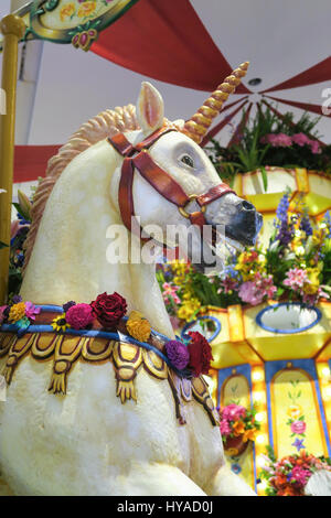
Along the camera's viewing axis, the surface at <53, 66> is 19 ft out.
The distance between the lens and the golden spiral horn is 8 ft.
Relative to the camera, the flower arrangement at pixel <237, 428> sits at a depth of 14 ft.
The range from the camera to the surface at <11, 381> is 7 ft.
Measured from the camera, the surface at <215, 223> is 7 ft away.
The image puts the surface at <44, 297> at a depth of 7 ft.
